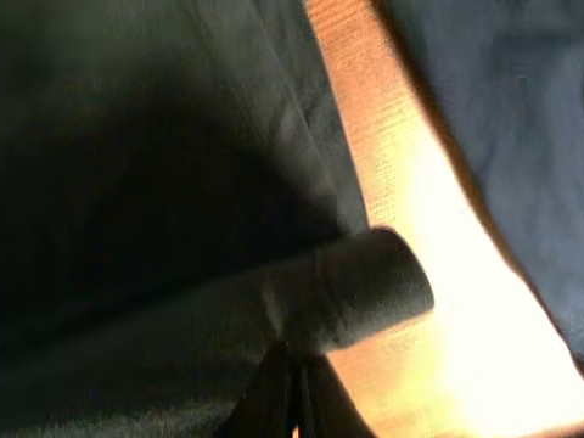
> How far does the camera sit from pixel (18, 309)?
Around 20.9 cm.
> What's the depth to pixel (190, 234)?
Around 19.3 cm.
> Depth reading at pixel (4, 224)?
Around 19.3 cm.
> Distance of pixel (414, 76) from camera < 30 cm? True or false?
True.
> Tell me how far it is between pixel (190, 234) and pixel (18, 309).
Around 10.6 cm.
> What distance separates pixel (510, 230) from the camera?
Around 17.7 cm.
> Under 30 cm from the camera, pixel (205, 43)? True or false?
True.
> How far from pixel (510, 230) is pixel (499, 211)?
Around 1.2 cm.
